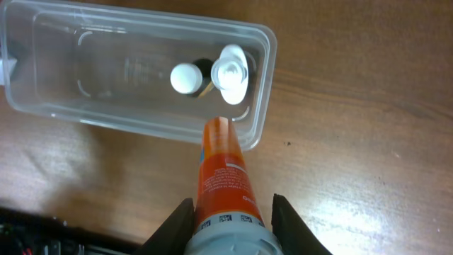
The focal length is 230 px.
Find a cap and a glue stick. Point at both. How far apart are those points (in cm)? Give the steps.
Cap: pixel (186, 76), depth ≈ 23.2 cm
Glue stick: pixel (231, 233), depth ≈ 7.2 cm
Gap in the image plane ≈ 9.3 cm
Depth gap = 23.2 − 7.2 = 16.0 cm
Total distance = √(gap in the image plane² + depth gap²) = √(9.3² + 16.0²) = 18.5 cm
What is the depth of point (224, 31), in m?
0.25
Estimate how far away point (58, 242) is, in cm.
41.2
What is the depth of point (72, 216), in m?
0.43
